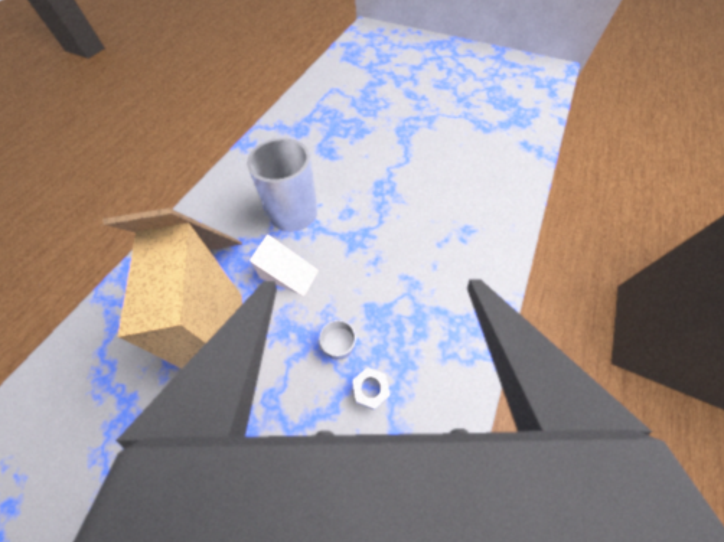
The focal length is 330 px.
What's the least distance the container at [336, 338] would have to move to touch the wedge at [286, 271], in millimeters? 66mm
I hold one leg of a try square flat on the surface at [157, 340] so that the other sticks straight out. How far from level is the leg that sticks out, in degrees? 0°
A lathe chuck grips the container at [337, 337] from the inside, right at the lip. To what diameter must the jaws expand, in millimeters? 42mm
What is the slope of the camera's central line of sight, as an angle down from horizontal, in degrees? 62°
